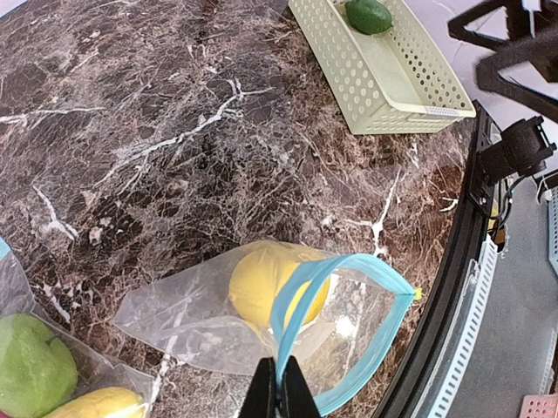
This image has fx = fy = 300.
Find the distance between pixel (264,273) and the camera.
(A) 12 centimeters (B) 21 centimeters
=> B
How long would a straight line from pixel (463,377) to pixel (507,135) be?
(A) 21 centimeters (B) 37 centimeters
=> B
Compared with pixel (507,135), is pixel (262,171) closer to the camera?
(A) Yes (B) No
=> A
